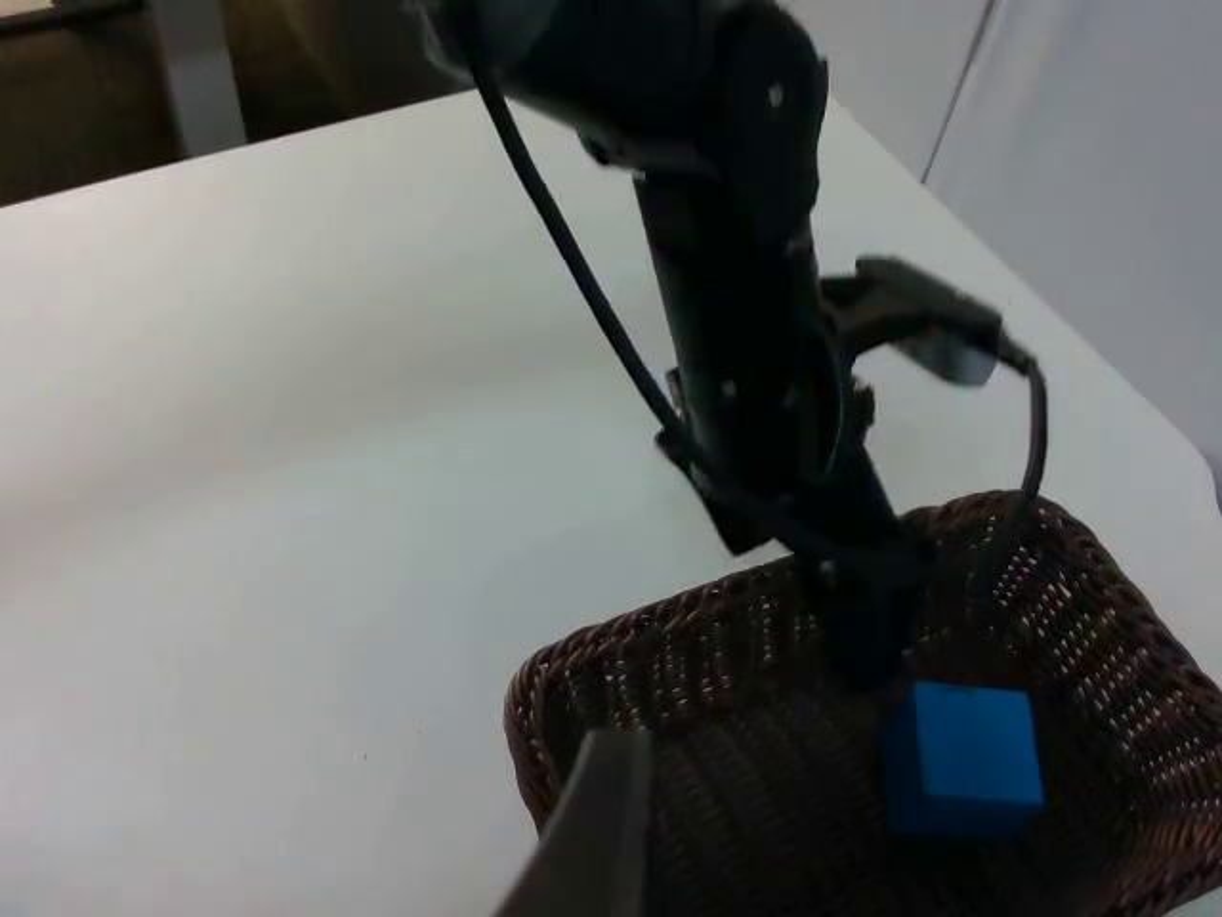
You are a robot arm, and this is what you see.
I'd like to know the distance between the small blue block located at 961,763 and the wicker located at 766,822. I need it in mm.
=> Approximately 90 mm.
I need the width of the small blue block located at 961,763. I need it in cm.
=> Looks like 6.4 cm.
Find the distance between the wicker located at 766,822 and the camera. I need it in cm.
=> Roughly 51.4 cm from the viewpoint.
